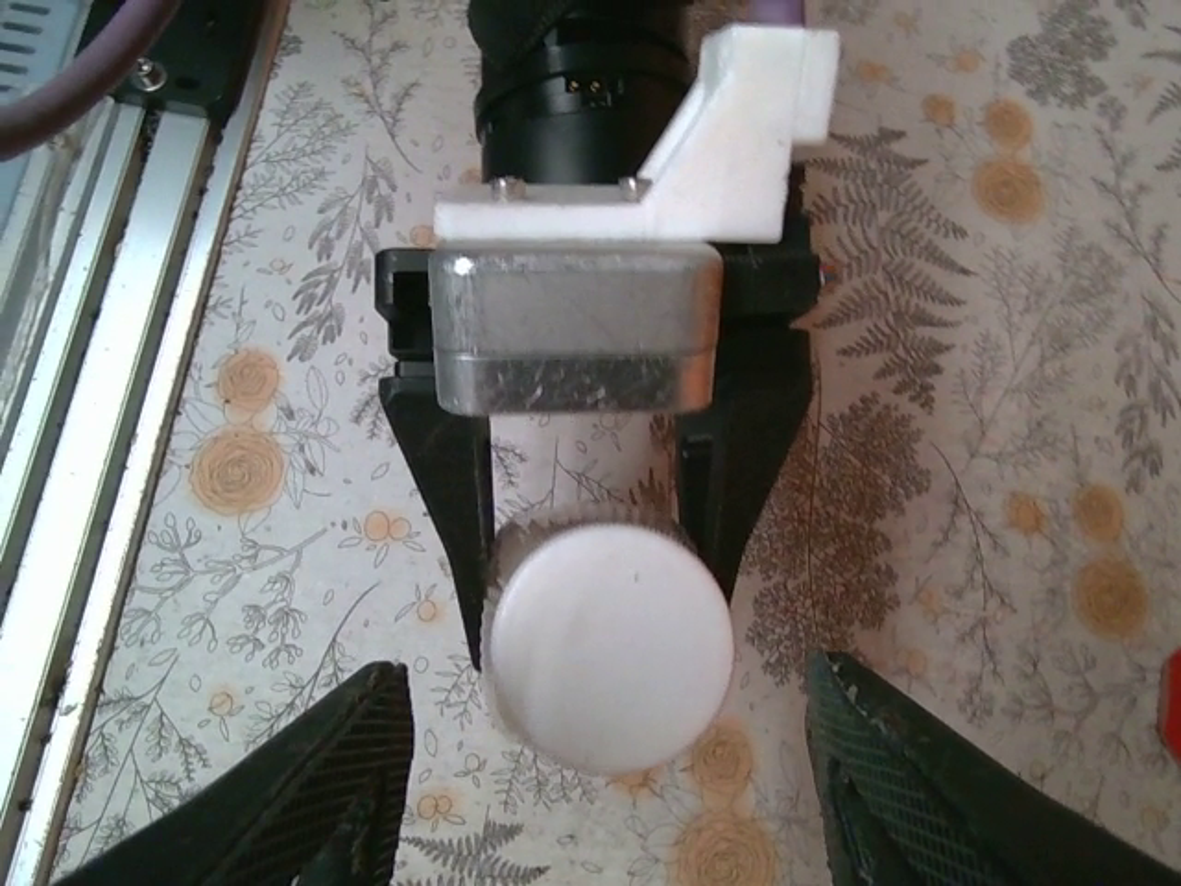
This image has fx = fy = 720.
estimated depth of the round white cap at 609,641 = 11 centimeters.
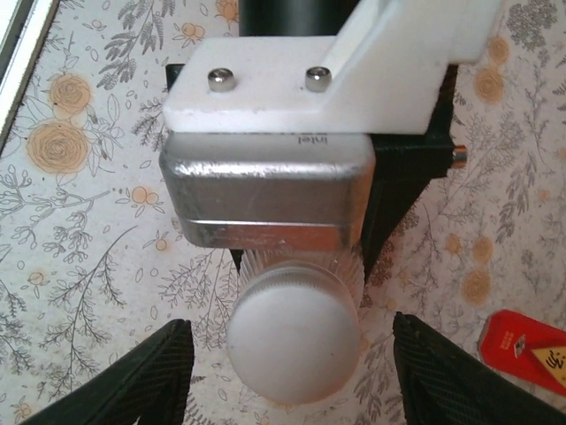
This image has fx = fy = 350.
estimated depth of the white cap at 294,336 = 10 centimeters.
